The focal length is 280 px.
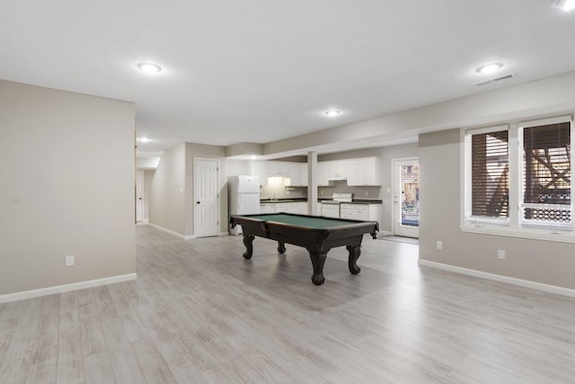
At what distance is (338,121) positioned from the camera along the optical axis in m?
5.15

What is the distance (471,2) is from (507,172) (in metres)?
2.92

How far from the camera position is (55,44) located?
243cm

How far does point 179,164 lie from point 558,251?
7.75m

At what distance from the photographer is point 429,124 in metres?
4.17

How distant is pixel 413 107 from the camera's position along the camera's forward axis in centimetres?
429

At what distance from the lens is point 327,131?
5753mm

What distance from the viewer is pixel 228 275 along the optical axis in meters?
4.25

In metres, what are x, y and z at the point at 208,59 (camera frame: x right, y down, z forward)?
(-0.77, -1.28, 2.74)

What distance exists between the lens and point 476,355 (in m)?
2.18

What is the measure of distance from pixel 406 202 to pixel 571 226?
4330 mm

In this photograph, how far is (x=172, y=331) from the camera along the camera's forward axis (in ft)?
8.36

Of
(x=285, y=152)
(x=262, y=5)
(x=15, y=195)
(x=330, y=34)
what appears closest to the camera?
(x=262, y=5)

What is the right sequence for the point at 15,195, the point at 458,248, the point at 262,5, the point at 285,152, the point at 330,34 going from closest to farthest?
the point at 262,5
the point at 330,34
the point at 15,195
the point at 458,248
the point at 285,152

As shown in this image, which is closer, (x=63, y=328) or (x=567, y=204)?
(x=63, y=328)

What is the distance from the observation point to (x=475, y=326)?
104 inches

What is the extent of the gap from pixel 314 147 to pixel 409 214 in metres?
3.48

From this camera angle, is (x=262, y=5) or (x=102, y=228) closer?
(x=262, y=5)

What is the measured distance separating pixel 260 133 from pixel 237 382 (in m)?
5.10

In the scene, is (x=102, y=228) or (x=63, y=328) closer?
(x=63, y=328)

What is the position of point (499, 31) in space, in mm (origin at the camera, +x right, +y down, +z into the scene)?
(1680, -1273, 2276)

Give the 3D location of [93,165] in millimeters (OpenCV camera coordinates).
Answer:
(-2581, -344, 3736)

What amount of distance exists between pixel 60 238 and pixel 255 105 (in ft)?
10.2
